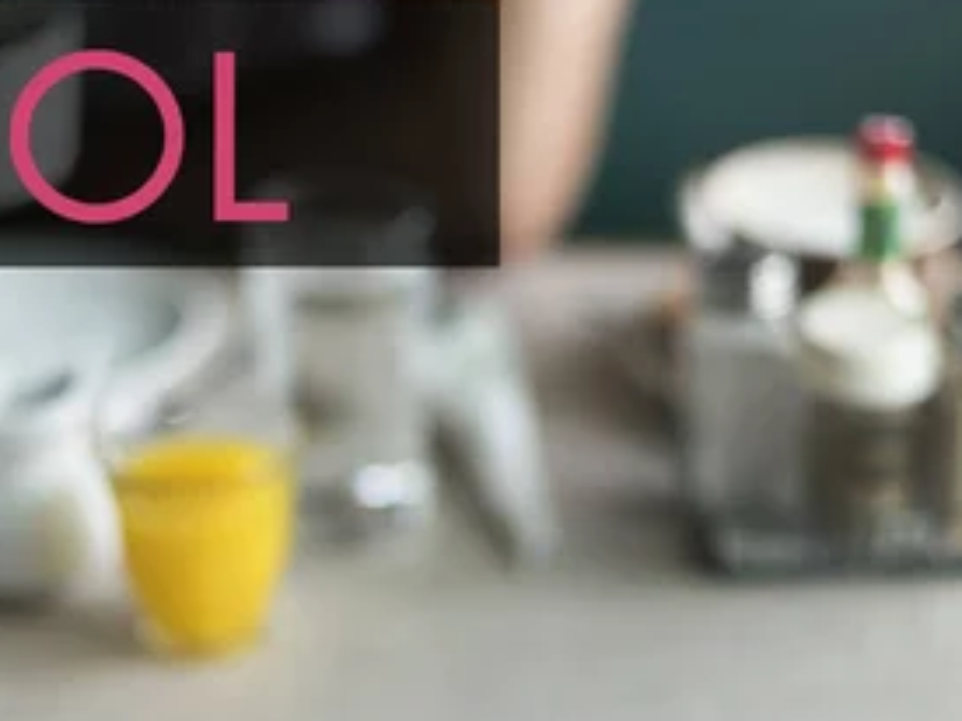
What distance is point (243,610) from the camera at? Report lengths in m.
Answer: 1.25 m
What distance is the glass of water at (348,348) from the camera at? Report lengths in m.
Answer: 1.36 m
What distance is the condiment caddy from the camera at? Report lengths in m.
Answer: 1.26 m
What distance is the glass of orange juice at (204,512) from the camera at? Report lengths in m.
Answer: 1.23 m
What distance is point (561,271) from the camera at? Report lengths in m.
Answer: 1.50 m
What distance is point (295,649) from the camera at? Report lengths in m.
Answer: 1.25 m
How far do you reckon the glass of orange juice at (204,512) is from point (243,610)? Report lengths in m.
Answer: 0.04 m
How far is point (834,449) located from the condiment caddy at (869,407)? Report lengths in m.
Answer: 0.02 m
